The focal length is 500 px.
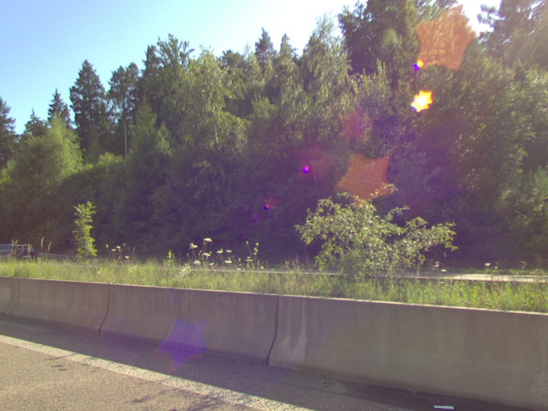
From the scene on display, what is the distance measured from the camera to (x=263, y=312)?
6.22m

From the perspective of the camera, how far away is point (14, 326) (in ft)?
29.3

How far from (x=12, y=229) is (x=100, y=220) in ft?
61.7

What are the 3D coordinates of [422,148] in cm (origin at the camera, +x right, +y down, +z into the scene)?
(809, -301, 2900)

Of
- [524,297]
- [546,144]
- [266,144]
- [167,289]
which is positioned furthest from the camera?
[546,144]

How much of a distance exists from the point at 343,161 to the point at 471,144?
682 centimetres

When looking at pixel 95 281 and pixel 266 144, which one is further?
pixel 266 144

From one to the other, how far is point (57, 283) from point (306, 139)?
2326 cm

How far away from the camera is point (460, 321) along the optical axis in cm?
490

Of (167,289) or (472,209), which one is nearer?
(167,289)

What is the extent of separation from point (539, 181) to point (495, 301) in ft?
95.3

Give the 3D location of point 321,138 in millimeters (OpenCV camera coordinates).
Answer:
(2583, -3665, 29262)

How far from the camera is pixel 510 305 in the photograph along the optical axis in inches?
195

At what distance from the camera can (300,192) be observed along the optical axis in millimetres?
30415

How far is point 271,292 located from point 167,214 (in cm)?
3444

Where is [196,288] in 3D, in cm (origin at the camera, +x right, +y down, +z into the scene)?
(-111, 115, 703)

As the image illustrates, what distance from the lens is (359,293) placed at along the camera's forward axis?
6.28 metres

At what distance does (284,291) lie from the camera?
21.8 feet

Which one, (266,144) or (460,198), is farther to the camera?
(266,144)

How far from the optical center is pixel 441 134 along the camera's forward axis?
26775 mm

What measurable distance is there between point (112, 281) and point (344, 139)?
2350cm

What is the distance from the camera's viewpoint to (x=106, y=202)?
147 ft

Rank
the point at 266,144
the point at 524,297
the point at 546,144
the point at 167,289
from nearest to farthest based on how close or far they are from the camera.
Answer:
the point at 524,297
the point at 167,289
the point at 266,144
the point at 546,144
